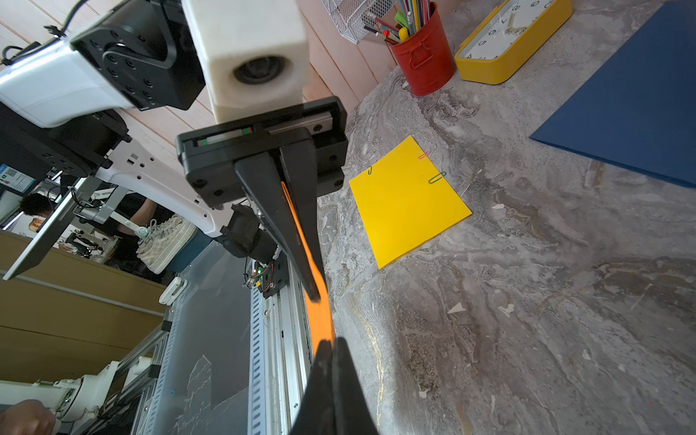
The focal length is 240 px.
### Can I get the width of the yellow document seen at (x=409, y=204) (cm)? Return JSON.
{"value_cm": 15.2}

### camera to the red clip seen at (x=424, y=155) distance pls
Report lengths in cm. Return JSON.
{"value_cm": 43.1}

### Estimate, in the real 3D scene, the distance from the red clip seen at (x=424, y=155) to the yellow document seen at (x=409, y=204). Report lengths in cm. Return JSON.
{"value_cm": 9.4}

